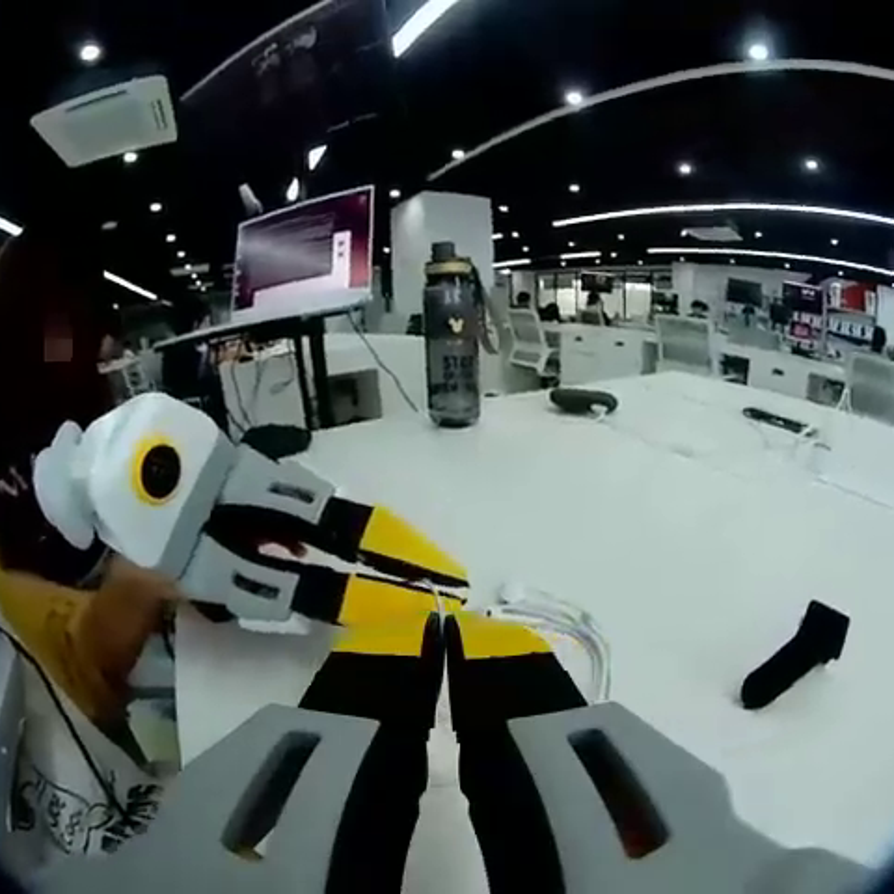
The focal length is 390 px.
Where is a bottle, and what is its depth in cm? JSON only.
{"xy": [451, 278], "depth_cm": 47.9}
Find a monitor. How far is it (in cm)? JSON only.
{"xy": [302, 256], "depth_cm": 71.0}
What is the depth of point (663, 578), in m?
0.207
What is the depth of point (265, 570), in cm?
15.3
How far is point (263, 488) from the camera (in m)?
0.173
